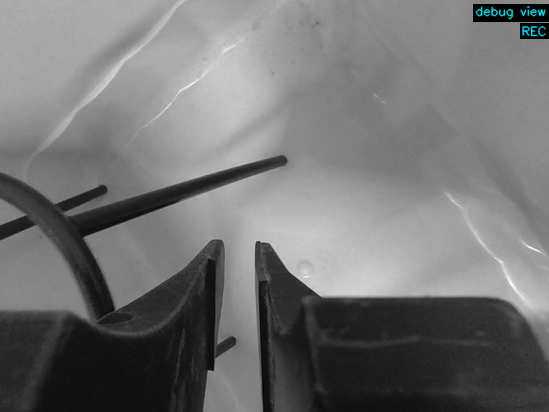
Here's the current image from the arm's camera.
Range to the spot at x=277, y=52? about 0.188 m
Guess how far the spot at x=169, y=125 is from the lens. about 0.207 m
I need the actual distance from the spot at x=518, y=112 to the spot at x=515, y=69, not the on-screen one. about 0.018 m
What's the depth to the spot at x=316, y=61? about 0.183 m
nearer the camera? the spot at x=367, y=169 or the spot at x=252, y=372 the spot at x=367, y=169
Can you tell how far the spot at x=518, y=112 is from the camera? about 0.166 m
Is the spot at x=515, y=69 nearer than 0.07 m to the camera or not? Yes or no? no
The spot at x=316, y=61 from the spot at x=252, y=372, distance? about 0.172 m
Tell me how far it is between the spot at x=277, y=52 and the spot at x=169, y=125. about 0.072 m
